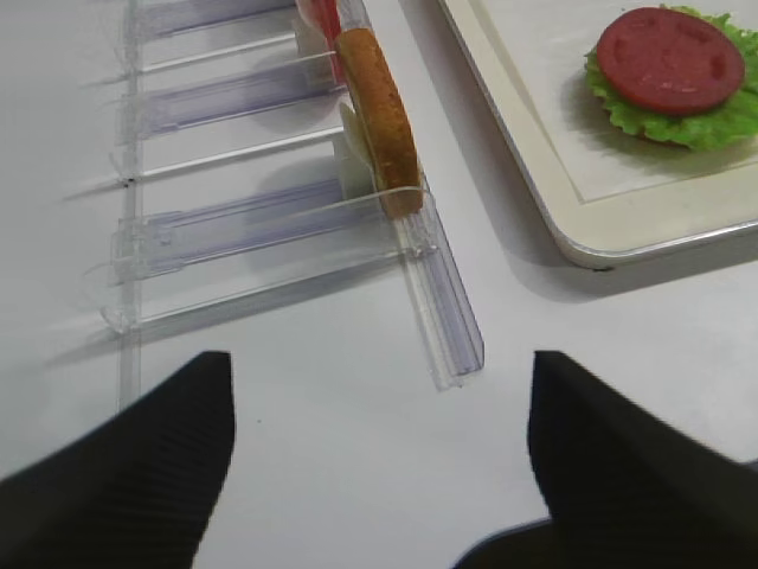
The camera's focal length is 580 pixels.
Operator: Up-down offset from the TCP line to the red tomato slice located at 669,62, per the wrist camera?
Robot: Moving 51mm up aligns it.
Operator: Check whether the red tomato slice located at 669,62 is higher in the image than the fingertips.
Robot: Yes.
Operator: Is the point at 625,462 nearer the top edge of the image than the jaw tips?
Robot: No.
